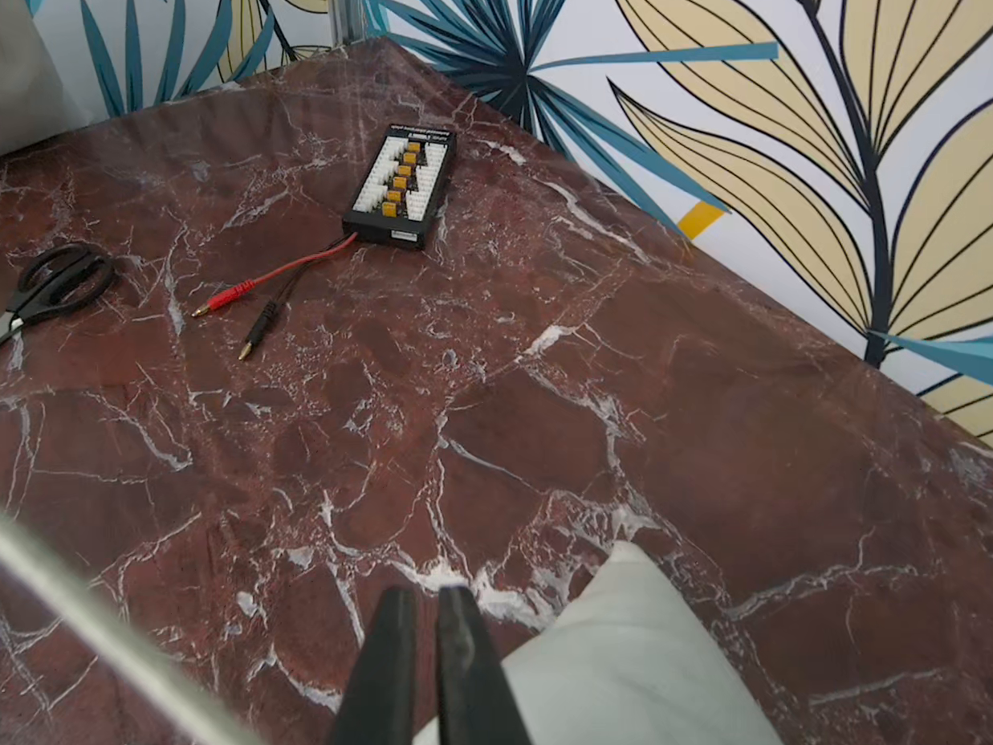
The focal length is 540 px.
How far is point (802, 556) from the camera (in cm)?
28.3
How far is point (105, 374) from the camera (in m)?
0.358
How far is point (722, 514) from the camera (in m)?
0.297
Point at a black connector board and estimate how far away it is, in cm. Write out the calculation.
Pixel: (398, 198)
Edges: (365, 172), (441, 197)
Apparent size = sqrt((441 - 365)**2 + (197 - 172)**2) = 80 px
Actual size ~ 7.1 cm
Depth = focal length * actual size / apparent size = 540 * 7.1 / 80 = 47.9 cm
